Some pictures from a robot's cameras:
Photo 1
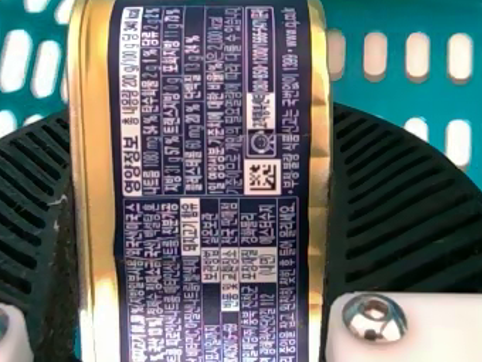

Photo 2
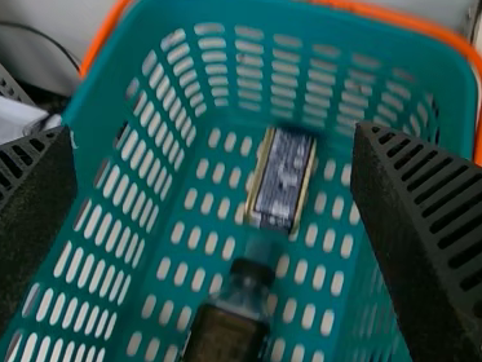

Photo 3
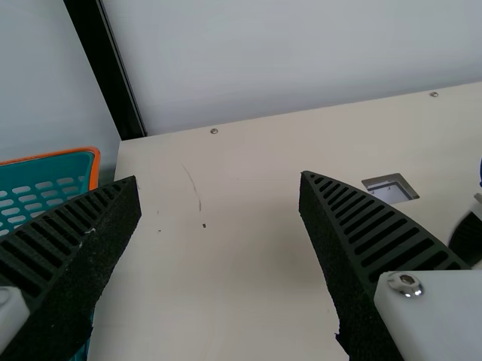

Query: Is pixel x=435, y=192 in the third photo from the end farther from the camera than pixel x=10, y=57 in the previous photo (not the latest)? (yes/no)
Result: No
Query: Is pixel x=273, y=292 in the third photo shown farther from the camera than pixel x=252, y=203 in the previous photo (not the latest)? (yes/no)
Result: No
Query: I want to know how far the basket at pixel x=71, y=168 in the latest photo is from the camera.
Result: About 41.1 cm
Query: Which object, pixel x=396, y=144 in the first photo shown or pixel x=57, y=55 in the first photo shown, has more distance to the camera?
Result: Pixel x=57, y=55 in the first photo shown
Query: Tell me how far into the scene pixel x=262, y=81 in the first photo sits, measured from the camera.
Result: About 10.3 cm
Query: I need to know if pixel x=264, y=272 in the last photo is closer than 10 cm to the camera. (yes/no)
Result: No
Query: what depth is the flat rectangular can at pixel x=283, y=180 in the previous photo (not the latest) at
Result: About 45.3 cm
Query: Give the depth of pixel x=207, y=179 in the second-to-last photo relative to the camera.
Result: About 51.7 cm
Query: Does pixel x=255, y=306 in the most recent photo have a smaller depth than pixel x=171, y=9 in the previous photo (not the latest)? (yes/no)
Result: Yes
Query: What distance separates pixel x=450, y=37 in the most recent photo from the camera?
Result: About 52.2 cm
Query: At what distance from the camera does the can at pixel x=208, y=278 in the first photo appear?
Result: About 11.0 cm
